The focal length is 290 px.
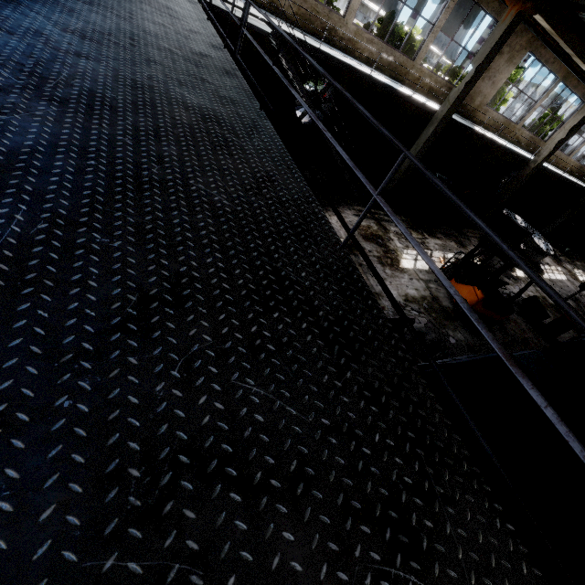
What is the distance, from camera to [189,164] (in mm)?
1848

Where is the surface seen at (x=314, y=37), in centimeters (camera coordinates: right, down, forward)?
(87, -995, 1139)

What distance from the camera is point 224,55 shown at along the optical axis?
399 centimetres

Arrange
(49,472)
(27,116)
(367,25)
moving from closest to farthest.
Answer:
(49,472)
(27,116)
(367,25)

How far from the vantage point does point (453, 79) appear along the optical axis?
31891 millimetres

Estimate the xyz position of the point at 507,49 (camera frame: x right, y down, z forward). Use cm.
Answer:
(1048, -1182, 1424)

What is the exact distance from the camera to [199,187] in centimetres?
173

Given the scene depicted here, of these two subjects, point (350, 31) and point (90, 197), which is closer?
point (90, 197)

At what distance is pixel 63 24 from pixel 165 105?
4.25ft

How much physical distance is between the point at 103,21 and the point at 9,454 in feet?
13.1

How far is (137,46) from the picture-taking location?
2859mm

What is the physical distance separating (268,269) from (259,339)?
437 mm

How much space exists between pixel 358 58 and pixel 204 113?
13.6m

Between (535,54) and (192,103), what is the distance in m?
20.9

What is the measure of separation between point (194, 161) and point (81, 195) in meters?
0.77

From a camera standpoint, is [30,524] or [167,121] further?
[167,121]

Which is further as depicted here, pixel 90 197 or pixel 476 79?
pixel 476 79

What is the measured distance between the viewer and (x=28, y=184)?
124 cm

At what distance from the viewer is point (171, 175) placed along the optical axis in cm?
170

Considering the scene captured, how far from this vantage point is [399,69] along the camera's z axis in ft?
43.9

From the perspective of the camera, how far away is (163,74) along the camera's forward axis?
104 inches

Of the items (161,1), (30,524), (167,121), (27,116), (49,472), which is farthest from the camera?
(161,1)

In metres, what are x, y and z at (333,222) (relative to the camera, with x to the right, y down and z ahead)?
(1.52, -2.61, 10.92)
